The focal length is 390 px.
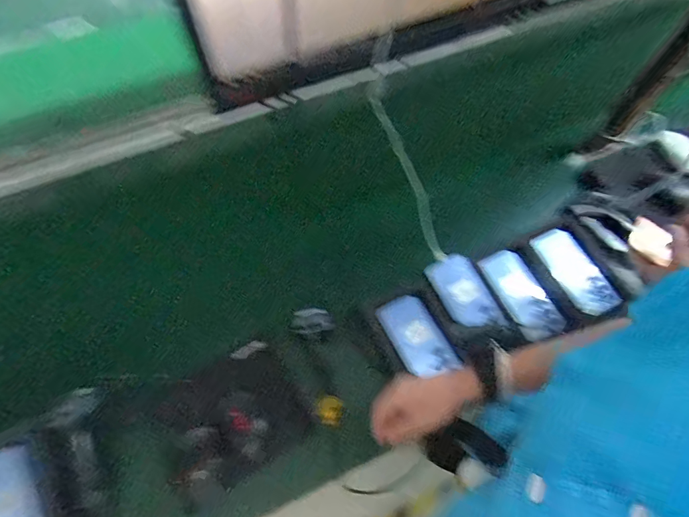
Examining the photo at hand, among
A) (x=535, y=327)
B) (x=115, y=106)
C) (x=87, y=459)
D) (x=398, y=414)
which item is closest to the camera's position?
(x=398, y=414)

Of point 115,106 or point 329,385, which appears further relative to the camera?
point 115,106

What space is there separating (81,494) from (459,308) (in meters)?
0.662

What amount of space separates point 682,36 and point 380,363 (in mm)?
776

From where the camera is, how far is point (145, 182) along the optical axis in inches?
30.14

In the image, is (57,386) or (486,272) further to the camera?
(486,272)

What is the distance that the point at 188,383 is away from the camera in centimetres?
63.9

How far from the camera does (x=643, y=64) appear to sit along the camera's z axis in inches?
28.67

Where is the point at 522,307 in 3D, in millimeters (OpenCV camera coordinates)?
(331, 91, 725)

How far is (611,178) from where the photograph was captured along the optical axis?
91.8cm

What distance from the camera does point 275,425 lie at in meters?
0.635

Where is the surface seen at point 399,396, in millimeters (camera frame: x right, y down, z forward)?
(75, 189, 533)

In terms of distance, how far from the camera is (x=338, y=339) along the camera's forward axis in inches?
26.35

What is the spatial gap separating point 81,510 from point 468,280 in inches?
27.93

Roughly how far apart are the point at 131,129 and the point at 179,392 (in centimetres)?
63.4

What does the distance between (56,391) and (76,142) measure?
2.010ft

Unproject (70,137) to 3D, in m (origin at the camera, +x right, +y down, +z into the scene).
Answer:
(-0.654, -0.289, 0.927)

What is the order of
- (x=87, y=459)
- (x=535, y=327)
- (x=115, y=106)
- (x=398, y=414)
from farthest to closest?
(x=115, y=106)
(x=535, y=327)
(x=87, y=459)
(x=398, y=414)

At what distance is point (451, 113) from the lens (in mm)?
829

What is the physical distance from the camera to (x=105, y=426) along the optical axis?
59.7 cm

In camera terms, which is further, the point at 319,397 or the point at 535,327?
the point at 535,327

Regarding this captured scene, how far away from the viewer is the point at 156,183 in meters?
0.766

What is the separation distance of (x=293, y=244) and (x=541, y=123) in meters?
0.588
